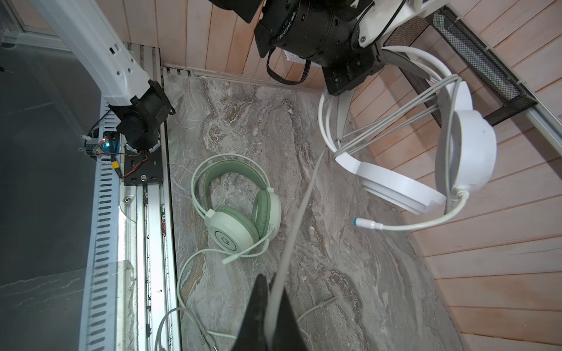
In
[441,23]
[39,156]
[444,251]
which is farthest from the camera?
[444,251]

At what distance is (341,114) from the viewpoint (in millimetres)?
295

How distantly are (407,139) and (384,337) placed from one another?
1.847 ft

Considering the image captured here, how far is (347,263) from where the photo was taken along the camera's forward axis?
51.5cm

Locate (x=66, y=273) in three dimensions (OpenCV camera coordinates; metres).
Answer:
(-0.323, 0.154, 0.316)

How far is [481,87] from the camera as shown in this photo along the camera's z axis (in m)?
0.525

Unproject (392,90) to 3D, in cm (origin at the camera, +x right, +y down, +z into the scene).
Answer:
(46.3, -27.7, 72.0)

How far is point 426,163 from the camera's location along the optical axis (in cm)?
64.0

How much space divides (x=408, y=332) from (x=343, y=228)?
0.275 m

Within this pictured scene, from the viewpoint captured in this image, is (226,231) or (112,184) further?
(112,184)

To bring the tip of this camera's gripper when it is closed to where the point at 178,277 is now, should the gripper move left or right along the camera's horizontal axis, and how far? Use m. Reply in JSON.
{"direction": "left", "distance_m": 0.164}

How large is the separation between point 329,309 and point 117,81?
57.5cm

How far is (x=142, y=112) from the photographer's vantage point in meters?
0.326

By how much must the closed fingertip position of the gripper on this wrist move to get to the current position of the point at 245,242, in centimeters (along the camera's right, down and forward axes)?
(-3.7, 6.9, 25.8)

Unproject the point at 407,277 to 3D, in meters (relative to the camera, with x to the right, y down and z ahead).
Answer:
(0.410, 0.289, 0.571)

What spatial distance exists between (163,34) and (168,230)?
0.525 metres

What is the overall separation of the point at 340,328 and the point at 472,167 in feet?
1.352

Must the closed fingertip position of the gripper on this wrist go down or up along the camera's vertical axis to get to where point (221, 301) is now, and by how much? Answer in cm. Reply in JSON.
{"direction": "down", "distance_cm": 18.2}

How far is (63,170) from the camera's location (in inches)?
14.70

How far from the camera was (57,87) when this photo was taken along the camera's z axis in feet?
1.427

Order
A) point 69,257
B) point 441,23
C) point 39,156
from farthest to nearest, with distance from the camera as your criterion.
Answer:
1. point 441,23
2. point 39,156
3. point 69,257

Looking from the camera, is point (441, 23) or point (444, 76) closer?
point (444, 76)

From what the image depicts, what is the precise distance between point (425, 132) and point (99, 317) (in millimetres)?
909

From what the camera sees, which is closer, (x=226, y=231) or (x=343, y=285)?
(x=226, y=231)

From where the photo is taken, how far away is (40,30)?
0.472 meters

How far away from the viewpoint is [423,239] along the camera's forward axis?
0.656 meters

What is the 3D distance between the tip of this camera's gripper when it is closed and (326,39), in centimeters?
22.5
